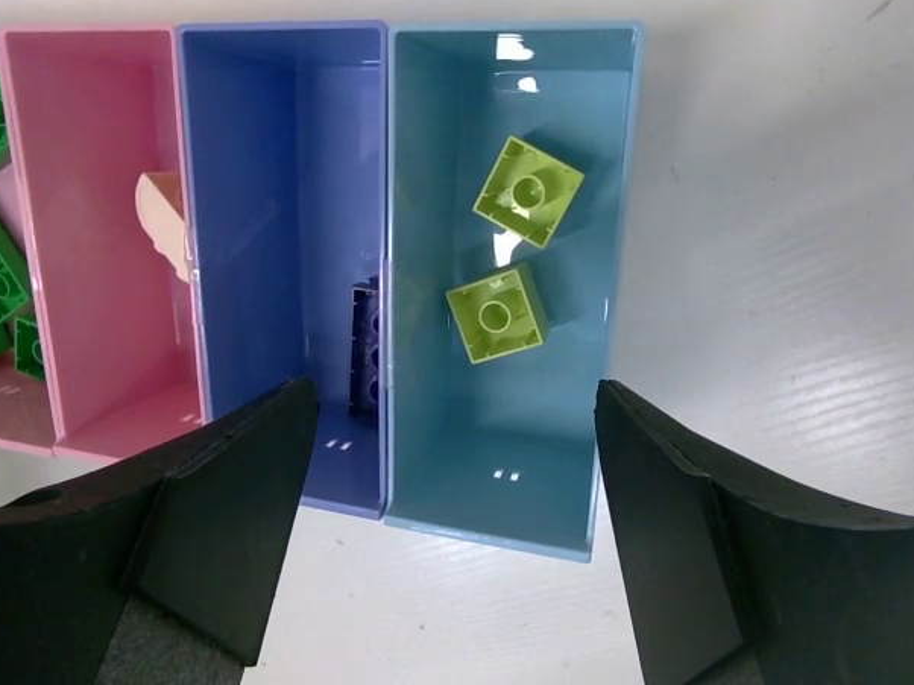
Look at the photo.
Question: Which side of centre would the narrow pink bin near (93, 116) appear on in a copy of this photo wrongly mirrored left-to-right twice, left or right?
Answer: left

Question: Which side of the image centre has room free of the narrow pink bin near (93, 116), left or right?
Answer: right

